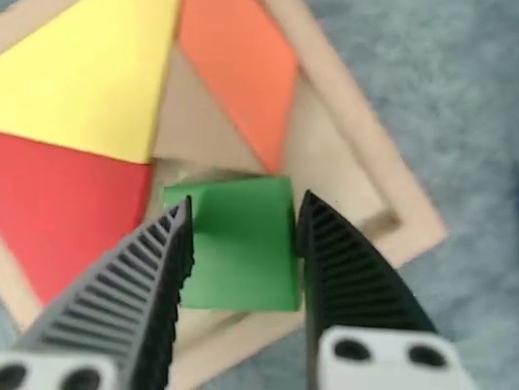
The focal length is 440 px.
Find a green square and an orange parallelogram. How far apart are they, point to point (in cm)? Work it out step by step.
Green square: at (243, 263), depth ≈ 12.4 cm
Orange parallelogram: at (243, 67), depth ≈ 12.8 cm
Offset in the image plane ≈ 5.6 cm
Depth offset = 12.8 − 12.4 = 0.4 cm
Straight-line distance = √(offset in the image plane² + depth offset²) = √(5.6² + 0.4²) = 5.6 cm
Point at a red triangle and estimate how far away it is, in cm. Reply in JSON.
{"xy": [46, 199], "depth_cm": 13.3}
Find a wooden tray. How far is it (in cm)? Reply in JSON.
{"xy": [364, 161], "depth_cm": 13.2}
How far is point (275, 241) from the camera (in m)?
0.122
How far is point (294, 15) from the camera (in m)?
0.128
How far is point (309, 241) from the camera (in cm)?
10.6
